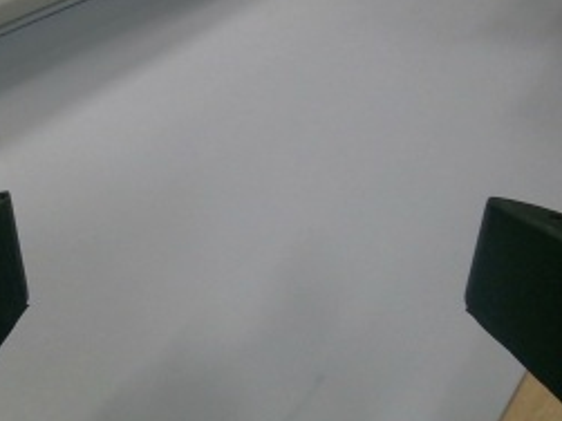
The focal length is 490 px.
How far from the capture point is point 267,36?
0.854 ft

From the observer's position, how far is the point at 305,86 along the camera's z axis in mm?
238

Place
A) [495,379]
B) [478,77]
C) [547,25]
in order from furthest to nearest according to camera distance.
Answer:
[547,25] > [478,77] > [495,379]

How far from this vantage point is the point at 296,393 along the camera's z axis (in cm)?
14.2

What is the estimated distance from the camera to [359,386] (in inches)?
5.78

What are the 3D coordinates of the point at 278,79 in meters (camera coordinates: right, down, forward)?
(-0.002, -0.063, 0.238)

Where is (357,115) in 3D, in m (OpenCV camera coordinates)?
(0.033, -0.043, 0.229)

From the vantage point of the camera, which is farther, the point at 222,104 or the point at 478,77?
the point at 478,77

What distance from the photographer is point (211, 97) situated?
0.729 feet

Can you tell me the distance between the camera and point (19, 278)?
0.251 ft

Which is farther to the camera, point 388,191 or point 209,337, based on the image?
point 388,191

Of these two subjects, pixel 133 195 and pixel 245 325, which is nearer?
pixel 245 325

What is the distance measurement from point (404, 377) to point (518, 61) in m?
0.200

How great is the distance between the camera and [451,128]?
9.17 inches

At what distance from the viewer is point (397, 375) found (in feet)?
0.497

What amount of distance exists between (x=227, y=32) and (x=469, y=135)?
0.130 meters

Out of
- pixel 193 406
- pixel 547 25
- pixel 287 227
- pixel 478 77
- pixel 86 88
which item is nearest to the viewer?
pixel 193 406

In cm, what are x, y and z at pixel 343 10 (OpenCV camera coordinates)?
(3.4, -11.4, 28.8)

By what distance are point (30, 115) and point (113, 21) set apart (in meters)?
0.081

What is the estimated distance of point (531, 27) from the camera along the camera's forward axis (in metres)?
0.303

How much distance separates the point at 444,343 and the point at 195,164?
0.110 meters

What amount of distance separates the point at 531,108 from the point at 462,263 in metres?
0.110

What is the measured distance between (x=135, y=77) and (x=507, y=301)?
0.189m
